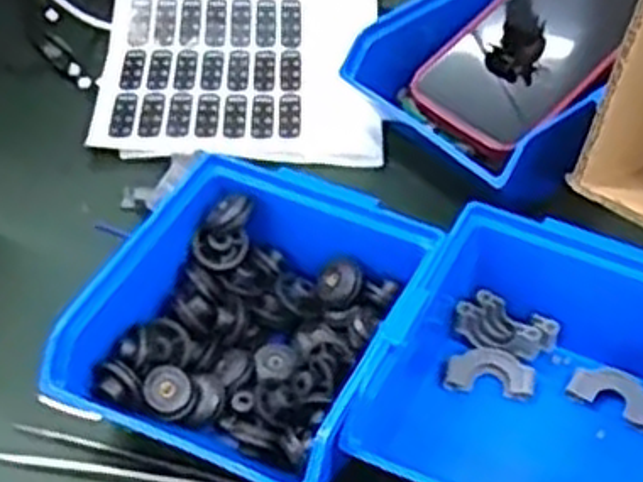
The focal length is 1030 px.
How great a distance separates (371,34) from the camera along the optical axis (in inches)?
21.60

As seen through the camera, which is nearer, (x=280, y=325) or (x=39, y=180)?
(x=280, y=325)

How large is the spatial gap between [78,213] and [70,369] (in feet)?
0.459

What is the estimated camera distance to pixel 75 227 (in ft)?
1.723

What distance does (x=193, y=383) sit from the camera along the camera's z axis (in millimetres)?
435

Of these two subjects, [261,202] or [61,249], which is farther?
[61,249]

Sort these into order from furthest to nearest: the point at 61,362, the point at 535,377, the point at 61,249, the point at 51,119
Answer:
the point at 51,119
the point at 61,249
the point at 535,377
the point at 61,362

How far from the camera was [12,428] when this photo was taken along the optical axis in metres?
0.443

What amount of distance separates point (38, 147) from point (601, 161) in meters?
0.295

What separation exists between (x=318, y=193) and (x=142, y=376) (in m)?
0.109

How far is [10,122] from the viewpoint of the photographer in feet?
1.910

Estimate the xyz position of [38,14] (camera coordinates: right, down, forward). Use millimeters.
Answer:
(-172, -138, 651)

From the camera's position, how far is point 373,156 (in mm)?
567

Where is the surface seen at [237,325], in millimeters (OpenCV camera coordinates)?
(-36, 37, 451)

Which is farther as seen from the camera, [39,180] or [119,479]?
[39,180]

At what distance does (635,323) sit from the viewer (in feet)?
1.498

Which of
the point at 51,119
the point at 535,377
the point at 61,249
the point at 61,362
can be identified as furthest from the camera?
the point at 51,119

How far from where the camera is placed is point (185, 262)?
464mm

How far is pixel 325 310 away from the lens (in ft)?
1.510

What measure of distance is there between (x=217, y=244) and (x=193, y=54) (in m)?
0.200

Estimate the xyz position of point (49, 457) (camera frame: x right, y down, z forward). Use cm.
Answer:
(-11.2, 9.0, 43.6)

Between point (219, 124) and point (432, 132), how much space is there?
0.385 feet

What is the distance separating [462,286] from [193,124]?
19.1 cm
